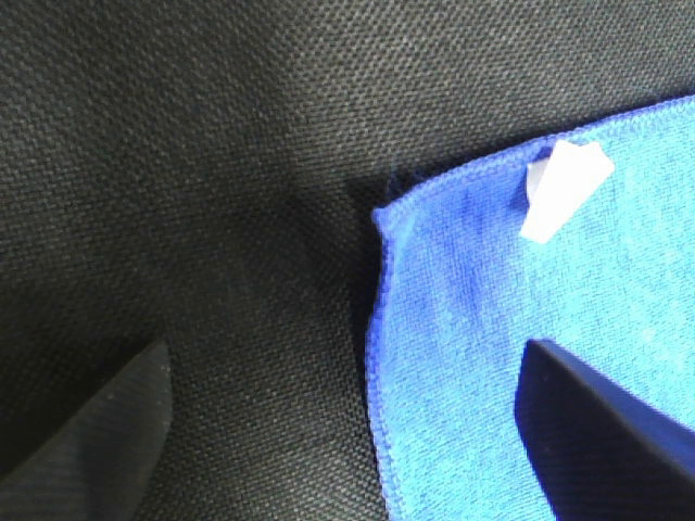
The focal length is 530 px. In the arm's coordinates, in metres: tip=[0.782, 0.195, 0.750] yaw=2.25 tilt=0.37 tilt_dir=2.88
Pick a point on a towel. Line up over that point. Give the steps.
Towel: at (469, 290)
Spot straight below the gripper: (321, 348)
Error right in the image: about 0.043 m
Error up in the image: about 0.013 m
Image right, in the arm's axes = (cos(yaw), sin(yaw)) = (cos(2.25), sin(2.25)) = (-0.628, 0.778)
Image up, in the arm's axes = (-sin(yaw), cos(yaw)) = (-0.778, -0.628)
Move = error right * image right + error up * image up = 0.043 * (-0.628, 0.778) + 0.013 * (-0.778, -0.628) = (-0.037, 0.025) m
New position = tip + move = (0.782, 0.195) + (-0.037, 0.025) = (0.745, 0.220) m
Length of the move = sqrt((-0.037)^2 + 0.025^2) = 0.045 m
Already lined up (within 0.02 m)? 0.045 >= 0.02, so no
